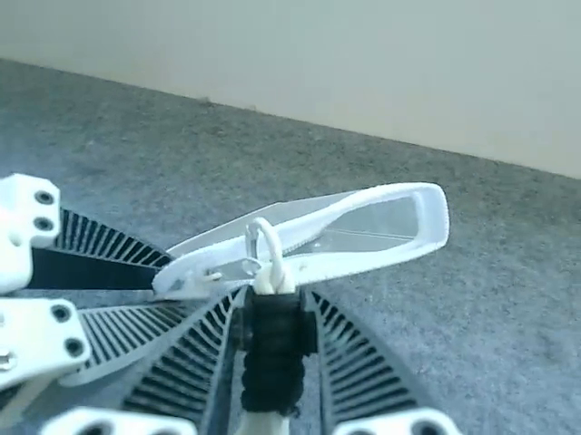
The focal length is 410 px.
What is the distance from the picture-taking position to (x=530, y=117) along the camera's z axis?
46.8 centimetres

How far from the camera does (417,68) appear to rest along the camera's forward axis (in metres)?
0.462

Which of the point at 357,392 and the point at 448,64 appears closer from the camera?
the point at 357,392

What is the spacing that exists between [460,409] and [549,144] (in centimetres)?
35.6

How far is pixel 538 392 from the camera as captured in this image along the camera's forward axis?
27.8 cm

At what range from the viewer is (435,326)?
310 mm

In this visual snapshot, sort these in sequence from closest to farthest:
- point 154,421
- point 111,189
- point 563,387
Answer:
1. point 154,421
2. point 563,387
3. point 111,189

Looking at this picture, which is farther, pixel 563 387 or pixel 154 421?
pixel 563 387

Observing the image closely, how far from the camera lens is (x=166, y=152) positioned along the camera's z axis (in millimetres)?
448

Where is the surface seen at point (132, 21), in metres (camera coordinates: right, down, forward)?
(-0.214, -0.247, 0.516)

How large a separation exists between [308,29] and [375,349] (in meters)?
0.444

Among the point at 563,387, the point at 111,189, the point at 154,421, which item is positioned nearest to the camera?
the point at 154,421

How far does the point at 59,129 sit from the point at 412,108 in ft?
1.336

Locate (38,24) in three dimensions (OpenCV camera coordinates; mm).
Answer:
(-359, -263, 555)

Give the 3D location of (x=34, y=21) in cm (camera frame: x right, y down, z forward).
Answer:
(-36.5, -26.8, 55.3)

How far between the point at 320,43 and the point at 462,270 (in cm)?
29.6

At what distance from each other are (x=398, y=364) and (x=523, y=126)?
18.57 inches

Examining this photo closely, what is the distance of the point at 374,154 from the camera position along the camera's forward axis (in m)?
0.490

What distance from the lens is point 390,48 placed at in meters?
0.456

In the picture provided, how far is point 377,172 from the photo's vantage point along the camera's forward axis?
46.1 centimetres

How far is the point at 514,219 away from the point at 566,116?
0.475ft

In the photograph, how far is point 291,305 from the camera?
122 mm
